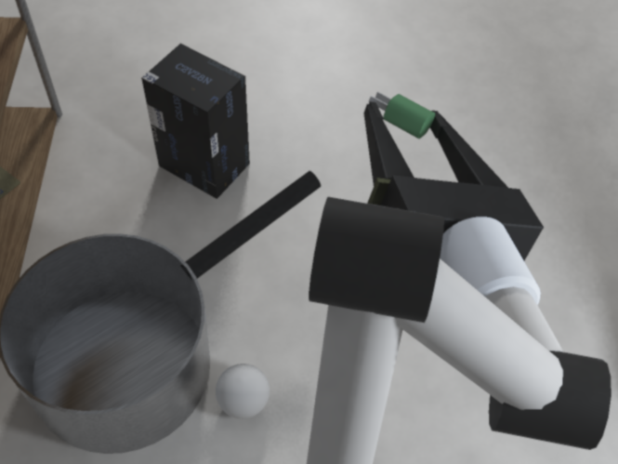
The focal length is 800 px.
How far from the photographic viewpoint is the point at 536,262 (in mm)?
976

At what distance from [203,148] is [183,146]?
3.6cm

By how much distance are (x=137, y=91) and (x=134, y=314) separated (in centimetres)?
35.8

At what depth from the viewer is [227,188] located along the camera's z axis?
1.026 meters

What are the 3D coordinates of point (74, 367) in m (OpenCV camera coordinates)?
(-0.256, 0.148, 0.875)

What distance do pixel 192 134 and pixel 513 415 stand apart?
59.2cm

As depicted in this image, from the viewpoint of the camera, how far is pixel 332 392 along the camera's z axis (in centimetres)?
43.3

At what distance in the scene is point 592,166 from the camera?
41.97 inches

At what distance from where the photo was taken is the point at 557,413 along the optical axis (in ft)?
1.448

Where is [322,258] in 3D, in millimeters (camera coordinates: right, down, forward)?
(6, 12, 368)

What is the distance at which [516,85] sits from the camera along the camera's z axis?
3.771 ft

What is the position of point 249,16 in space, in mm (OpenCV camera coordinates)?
(-90, -328, 1216)

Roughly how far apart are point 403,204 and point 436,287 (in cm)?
16.8

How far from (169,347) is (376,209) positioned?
563 millimetres

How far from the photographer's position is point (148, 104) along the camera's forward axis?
0.947 metres

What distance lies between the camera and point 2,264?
93.6cm

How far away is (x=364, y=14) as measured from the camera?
1.226 meters
